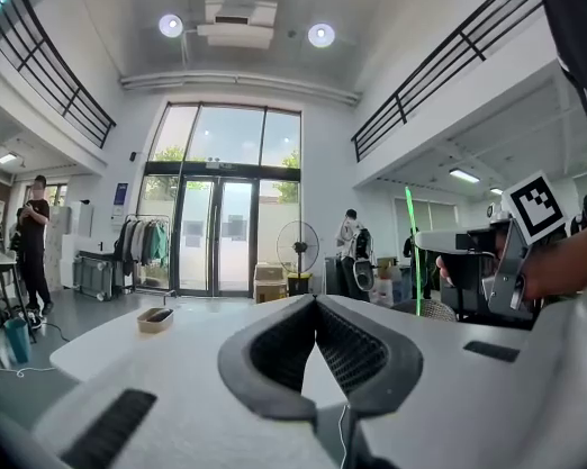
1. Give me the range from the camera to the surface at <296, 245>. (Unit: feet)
9 feet.
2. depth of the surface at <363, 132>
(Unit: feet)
12 feet.
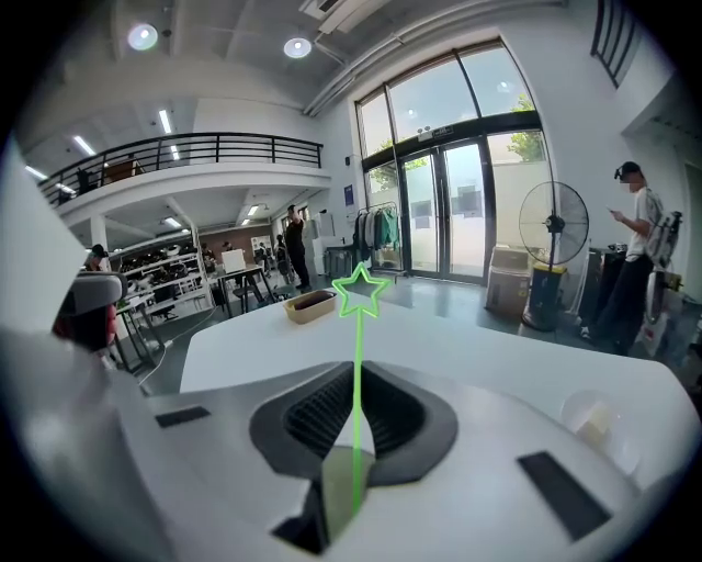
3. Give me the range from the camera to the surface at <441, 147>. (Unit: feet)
8 feet.
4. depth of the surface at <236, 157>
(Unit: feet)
9 feet.
